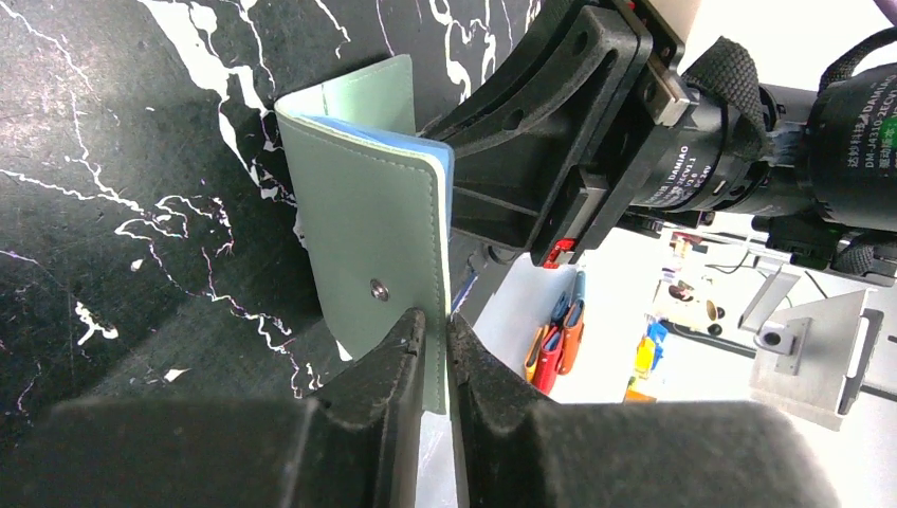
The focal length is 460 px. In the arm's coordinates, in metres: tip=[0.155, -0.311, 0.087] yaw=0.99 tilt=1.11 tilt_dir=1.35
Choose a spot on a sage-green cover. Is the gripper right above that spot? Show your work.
Sage-green cover: pixel (368, 185)
Spot straight below the gripper: (371, 292)
Error right in the image ≈ -0.003 m
Error up in the image ≈ 0.041 m
Image right, in the arm's axes = (cos(yaw), sin(yaw)) = (cos(0.99), sin(0.99)) = (0.549, 0.836)
Image up, in the arm's axes = (-sin(yaw), cos(yaw)) = (-0.836, 0.549)
Move = error right × image right + error up × image up = -0.003 × (0.549, 0.836) + 0.041 × (-0.836, 0.549) = (-0.036, 0.020) m
Target = tip + move = (0.155, -0.311) + (-0.036, 0.020) = (0.119, -0.291) m
Distance to move = √((-0.036)² + 0.020²) = 0.041 m
Lined up (within 0.02 m)? 0.041 ≥ 0.02, so no
